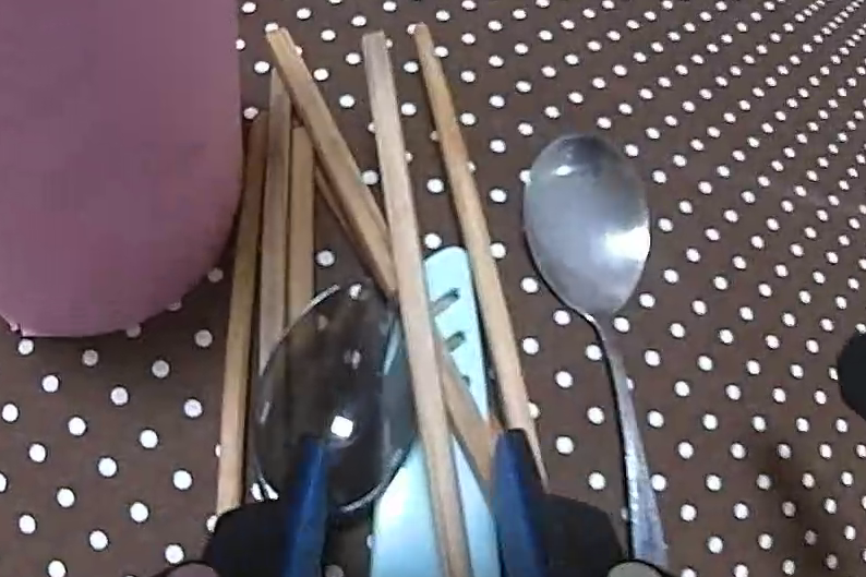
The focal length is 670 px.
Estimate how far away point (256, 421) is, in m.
0.131
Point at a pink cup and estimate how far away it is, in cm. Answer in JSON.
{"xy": [34, 69], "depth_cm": 6.9}
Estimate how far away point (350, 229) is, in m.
0.152
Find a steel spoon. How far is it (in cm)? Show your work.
Pixel: (332, 384)
Edges: (318, 297), (343, 517)
Apparent size = sqrt((343 - 318)^2 + (517 - 297)^2) = 221 px
Actual size: about 4.6 cm
Depth = focal length * actual size / apparent size = 670 * 4.6 / 221 = 13.9 cm
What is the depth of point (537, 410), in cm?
14.7
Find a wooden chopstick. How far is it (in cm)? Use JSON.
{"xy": [392, 153], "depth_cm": 15.5}
